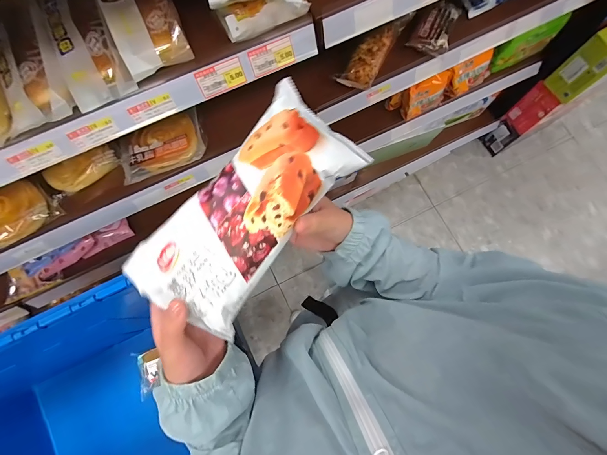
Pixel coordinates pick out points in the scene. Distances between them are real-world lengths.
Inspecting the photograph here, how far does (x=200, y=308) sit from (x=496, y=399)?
20.6 centimetres

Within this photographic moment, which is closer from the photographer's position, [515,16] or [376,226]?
[376,226]

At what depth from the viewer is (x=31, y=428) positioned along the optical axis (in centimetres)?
77.8

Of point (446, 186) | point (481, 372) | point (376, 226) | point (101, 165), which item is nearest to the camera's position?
point (481, 372)

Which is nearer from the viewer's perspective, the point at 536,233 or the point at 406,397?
the point at 406,397

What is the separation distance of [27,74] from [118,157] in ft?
0.870

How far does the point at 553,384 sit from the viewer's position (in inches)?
6.40

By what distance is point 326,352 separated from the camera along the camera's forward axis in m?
0.308

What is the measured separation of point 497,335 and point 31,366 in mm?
1076

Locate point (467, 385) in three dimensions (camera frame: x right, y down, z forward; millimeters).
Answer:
(102, 98, 186)

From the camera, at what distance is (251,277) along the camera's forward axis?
0.801 feet

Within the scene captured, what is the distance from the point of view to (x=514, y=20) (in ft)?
2.434

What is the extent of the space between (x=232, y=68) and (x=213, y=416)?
444 millimetres

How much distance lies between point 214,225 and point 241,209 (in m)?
0.024

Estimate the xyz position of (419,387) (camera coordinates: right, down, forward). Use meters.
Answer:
(0.080, 0.111, 0.207)

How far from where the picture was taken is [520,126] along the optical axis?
129.6 centimetres

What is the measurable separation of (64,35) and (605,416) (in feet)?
2.068

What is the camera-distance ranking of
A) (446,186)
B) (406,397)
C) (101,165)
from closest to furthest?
1. (406,397)
2. (101,165)
3. (446,186)

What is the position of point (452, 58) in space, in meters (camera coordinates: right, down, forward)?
(0.364, -0.414, 0.731)

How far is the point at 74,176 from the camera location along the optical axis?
2.006ft

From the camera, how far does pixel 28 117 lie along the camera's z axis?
0.384 meters

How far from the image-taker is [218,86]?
0.450 metres

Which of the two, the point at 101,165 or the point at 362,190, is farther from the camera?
the point at 362,190
